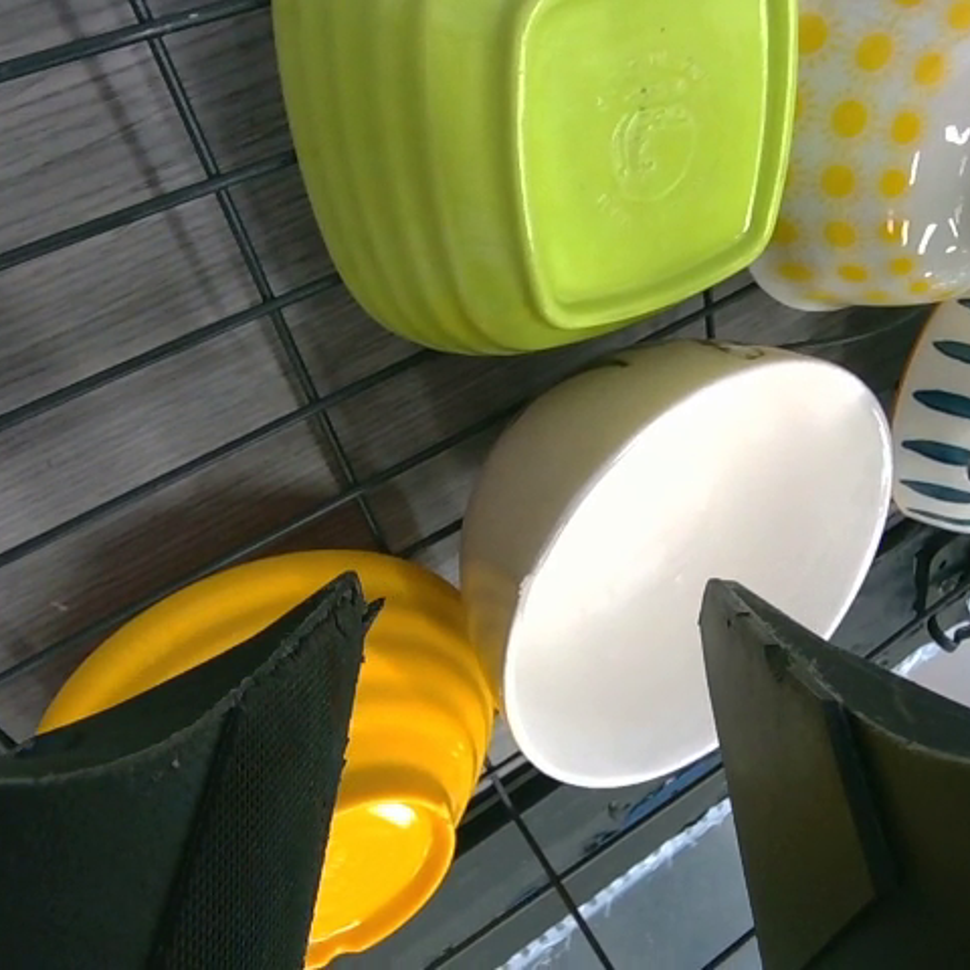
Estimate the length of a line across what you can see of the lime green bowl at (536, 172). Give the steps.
Real size ≈ 9.2 cm
Edge pixels: (304, 176), (783, 176)
Size in pixels = 783 - 304 = 479 px
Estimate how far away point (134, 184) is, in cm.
16.3
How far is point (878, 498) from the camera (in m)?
0.207
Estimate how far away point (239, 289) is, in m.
0.184
